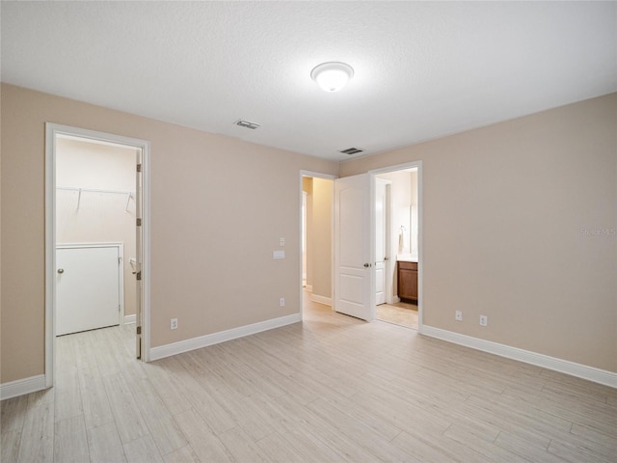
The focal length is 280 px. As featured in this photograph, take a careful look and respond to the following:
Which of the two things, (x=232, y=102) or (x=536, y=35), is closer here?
(x=536, y=35)

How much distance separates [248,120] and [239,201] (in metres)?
1.09

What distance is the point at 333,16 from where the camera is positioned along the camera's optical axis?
5.38ft

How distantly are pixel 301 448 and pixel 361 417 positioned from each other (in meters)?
0.54

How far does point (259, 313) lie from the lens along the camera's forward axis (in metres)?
4.03

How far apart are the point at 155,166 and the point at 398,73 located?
264 centimetres

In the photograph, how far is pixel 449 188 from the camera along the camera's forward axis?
365 cm

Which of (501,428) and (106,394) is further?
(106,394)

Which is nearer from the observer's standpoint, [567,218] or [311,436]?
[311,436]

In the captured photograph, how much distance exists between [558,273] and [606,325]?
0.55 m

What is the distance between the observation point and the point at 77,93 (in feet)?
8.33

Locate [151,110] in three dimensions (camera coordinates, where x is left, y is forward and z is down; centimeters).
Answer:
(162, 291, -125)

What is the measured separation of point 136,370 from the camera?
2.85 metres

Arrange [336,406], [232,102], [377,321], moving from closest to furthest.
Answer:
[336,406]
[232,102]
[377,321]

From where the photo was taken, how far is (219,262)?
11.9 ft

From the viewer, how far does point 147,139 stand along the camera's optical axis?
3084 mm

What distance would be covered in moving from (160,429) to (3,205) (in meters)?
2.23

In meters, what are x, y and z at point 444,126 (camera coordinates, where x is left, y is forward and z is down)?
(-1.63, 3.36, -1.25)

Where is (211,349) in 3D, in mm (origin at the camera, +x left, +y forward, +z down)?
(1168, 3391, 1424)

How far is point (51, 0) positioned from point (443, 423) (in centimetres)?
362

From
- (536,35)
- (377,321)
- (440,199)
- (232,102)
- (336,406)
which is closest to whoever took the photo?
(536,35)

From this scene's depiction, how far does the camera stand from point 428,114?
299 centimetres

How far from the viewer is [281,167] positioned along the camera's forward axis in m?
4.28
